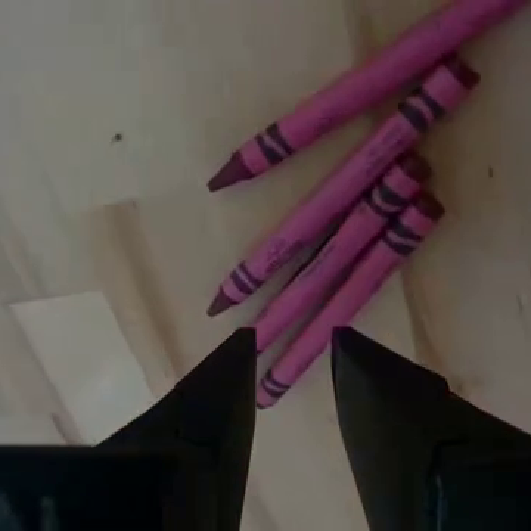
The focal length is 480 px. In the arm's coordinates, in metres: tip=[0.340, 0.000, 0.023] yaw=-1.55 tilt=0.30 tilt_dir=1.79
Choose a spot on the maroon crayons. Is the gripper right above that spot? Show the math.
Maroon crayons: at (338, 236)
Where the gripper would land: (321, 310)
Offset right in the image ≈ 0.003 m
Offset up in the image ≈ 0.021 m
Image right, in the arm's axes = (cos(yaw), sin(yaw)) = (cos(-1.55), sin(-1.55)) = (0.021, -1.000)
Image up, in the arm's axes = (-sin(yaw), cos(yaw)) = (1.000, 0.021)
Move = offset right * image right + offset up * image up = 0.003 * (0.021, -1.000) + 0.021 * (1.000, 0.021) = (0.021, -0.003) m
Goal = tip + move = (0.340, 0.000) + (0.021, -0.003) = (0.361, -0.003) m
Distance to move = sqrt(0.021^2 + (-0.003)^2) = 0.021 m
Lined up (within 0.02 m)? 0.021 >= 0.02, so no
